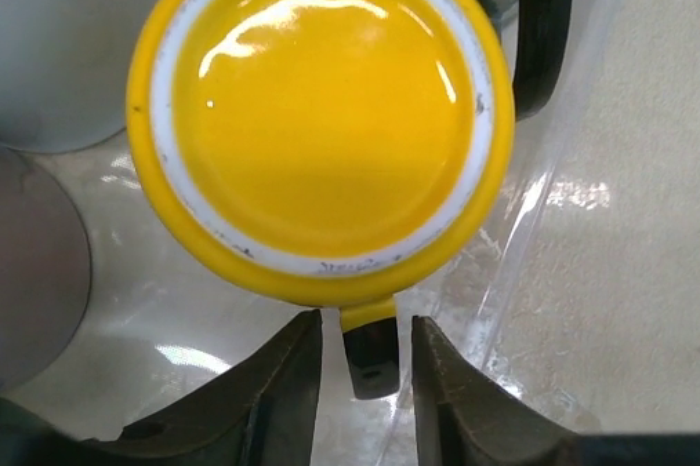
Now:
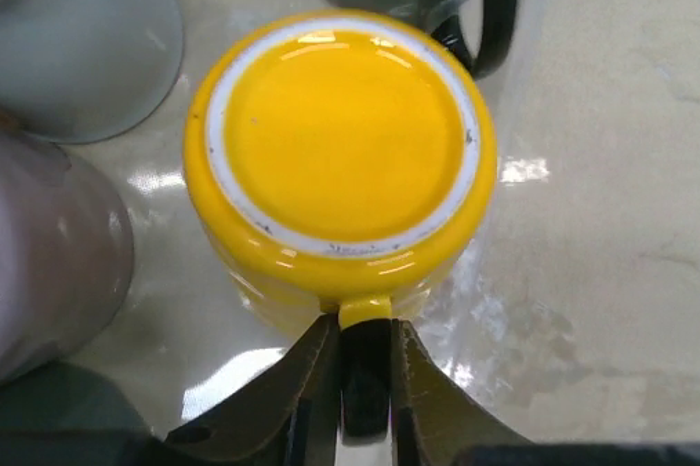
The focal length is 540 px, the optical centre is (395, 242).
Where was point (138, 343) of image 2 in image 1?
[87, 384]
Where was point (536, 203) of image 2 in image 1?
[573, 272]
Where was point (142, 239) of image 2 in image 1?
[104, 262]
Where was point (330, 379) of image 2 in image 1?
on the gripper
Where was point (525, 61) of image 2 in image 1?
[579, 99]
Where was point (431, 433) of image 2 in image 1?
on the gripper
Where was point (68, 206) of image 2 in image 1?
out of view
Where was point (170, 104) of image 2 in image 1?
hidden
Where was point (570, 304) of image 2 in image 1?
[603, 398]
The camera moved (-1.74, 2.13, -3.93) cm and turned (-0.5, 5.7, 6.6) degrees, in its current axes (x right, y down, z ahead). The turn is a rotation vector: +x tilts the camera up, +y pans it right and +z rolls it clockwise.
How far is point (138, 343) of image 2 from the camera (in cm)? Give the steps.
In image 1: (87, 384)
Lens distortion: small
Without the rotation = (87, 384) rotated by (0.5, -5.7, -6.6) degrees = (32, 428)
Parallax in x = 32 - 138 = -106 px
Pixels from centre = 32 - 395 = -363 px
Depth = (focal length × move right - pixels from centre × move ahead) / parallax = (540 × (-1.74) - (-363) × (-3.93)) / (-106) = (-939.6 - 1426.59) / (-106) = -2366.19 / (-106) = 22.3 cm
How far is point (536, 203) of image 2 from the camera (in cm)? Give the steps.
In image 1: (573, 272)
Lens distortion: small
Without the rotation = (573, 272) rotated by (0.5, -5.7, -6.6) degrees = (517, 249)
Parallax in y = 249 - 203 = 46 px
Pixels from centre = 249 - 242 = 7 px
Depth = (focal length × move down - pixels from centre × move ahead) / parallax = (540 × 2.13 - 7 × (-3.93)) / 46 = (1150.2 - (-27.51)) / 46 = 1177.71 / 46 = 25.6 cm
